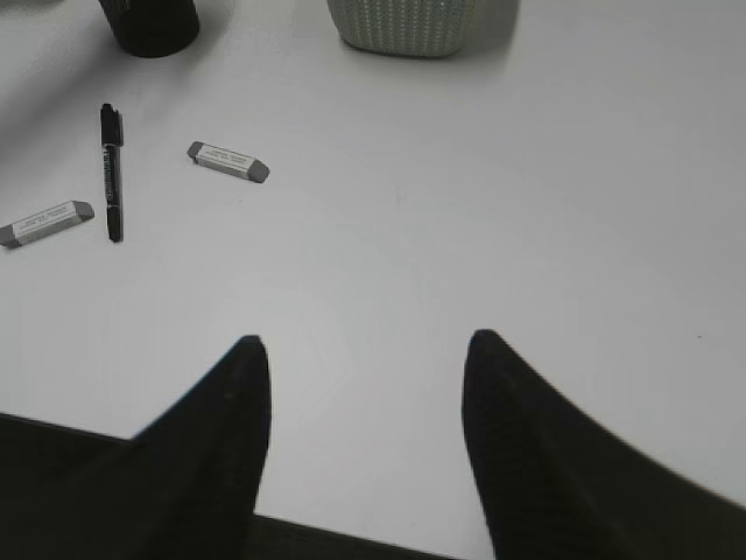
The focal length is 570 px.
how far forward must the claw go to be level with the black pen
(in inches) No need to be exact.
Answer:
~14 inches
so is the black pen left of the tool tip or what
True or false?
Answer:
true
